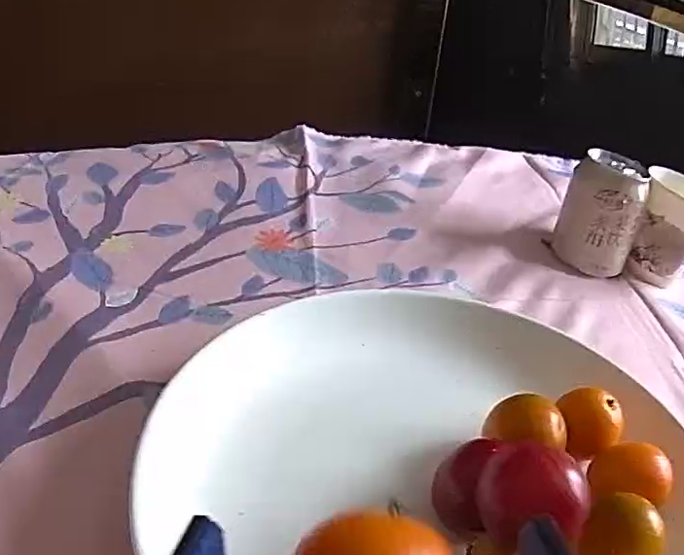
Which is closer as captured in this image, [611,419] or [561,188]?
[611,419]

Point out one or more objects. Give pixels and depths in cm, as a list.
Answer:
- white plate (281, 400): 26.9 cm

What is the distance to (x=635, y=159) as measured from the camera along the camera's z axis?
123.7 centimetres

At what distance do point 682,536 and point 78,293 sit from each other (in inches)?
13.97

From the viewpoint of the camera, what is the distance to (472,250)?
45.0 cm

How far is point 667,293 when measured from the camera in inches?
17.60

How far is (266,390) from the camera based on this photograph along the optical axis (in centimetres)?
26.8

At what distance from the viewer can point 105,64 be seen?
98.7cm

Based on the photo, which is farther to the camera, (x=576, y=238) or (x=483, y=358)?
(x=576, y=238)

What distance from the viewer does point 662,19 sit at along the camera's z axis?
1155mm

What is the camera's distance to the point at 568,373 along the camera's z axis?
0.30 m

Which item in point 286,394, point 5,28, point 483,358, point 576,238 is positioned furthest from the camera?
point 5,28

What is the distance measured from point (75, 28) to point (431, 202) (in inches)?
32.01

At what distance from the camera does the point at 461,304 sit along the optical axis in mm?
326

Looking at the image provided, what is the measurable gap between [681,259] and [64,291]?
45.7 centimetres

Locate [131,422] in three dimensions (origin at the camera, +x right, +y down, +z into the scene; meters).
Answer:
(-0.098, 0.064, 0.261)

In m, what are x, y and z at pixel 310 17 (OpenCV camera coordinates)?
(-0.061, -0.488, 1.046)

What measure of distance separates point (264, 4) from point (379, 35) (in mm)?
226
